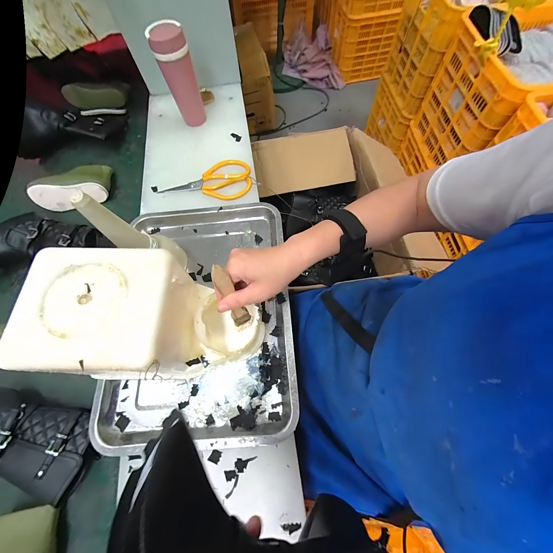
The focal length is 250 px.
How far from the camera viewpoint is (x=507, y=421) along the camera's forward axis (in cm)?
13.9

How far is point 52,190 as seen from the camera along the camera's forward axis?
548 millimetres

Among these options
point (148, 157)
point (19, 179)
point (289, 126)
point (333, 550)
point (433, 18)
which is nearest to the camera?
point (333, 550)

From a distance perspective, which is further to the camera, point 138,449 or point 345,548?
point 138,449

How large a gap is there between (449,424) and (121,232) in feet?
1.310

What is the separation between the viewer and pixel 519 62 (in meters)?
0.799

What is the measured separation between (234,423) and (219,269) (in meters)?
0.233

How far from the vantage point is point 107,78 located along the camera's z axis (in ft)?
2.296

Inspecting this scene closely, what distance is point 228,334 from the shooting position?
364 millimetres

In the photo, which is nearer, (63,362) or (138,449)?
(63,362)

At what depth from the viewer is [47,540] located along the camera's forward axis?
1.087ft

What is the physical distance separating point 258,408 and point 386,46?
8.826ft

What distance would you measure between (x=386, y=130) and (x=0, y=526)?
6.062 feet

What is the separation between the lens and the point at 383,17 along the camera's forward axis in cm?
180.3

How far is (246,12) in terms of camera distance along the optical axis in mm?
1937

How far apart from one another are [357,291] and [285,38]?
2.582 metres

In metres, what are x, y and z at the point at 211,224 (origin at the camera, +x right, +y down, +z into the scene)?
(-0.127, -0.101, 0.486)

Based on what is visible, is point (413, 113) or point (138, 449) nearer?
point (138, 449)

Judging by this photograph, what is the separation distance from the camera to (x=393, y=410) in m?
0.253

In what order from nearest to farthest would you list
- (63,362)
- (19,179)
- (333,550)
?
1. (333,550)
2. (63,362)
3. (19,179)

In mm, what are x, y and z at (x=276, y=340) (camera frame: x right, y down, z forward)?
(0, 101, 395)

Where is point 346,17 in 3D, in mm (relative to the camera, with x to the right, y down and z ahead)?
(490, -1806, 1735)

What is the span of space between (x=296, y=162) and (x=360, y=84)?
182.1 centimetres
